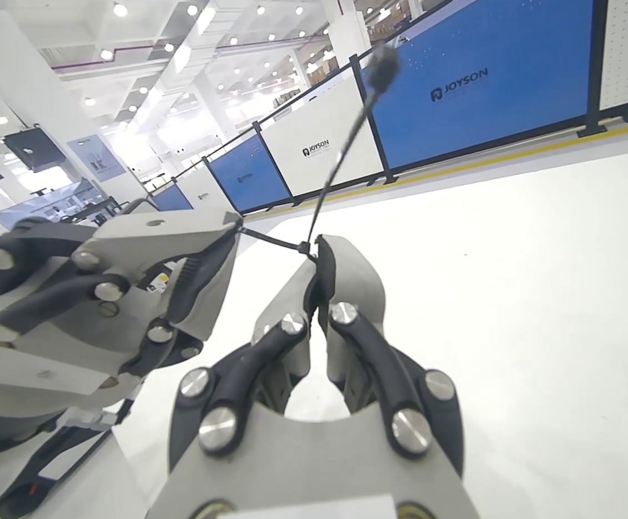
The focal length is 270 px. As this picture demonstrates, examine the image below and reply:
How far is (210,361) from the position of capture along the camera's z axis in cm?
36.7

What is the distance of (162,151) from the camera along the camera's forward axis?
715.6cm

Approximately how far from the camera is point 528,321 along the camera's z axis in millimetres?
206

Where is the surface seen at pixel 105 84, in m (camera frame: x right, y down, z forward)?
(-5.145, -4.367, 6.393)

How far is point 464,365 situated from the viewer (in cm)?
20.0

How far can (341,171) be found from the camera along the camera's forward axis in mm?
2820

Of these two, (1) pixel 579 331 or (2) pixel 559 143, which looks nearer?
(1) pixel 579 331

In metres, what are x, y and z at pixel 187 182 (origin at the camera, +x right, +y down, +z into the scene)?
(-2.071, -1.283, 4.236)

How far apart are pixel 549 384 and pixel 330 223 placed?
1.570 ft

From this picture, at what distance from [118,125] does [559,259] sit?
9.35 m

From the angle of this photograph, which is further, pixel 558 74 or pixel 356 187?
pixel 356 187

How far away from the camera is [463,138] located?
2.04 metres

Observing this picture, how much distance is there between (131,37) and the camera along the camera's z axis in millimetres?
6121

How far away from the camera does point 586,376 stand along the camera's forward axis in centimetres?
15.9

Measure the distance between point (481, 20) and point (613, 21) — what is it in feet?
2.19

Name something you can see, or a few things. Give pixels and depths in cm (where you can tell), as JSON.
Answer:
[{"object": "white table", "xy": [521, 254], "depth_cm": 26.6}, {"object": "thin black zip tie", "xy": [351, 135]}]

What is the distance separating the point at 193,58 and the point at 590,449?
9184mm
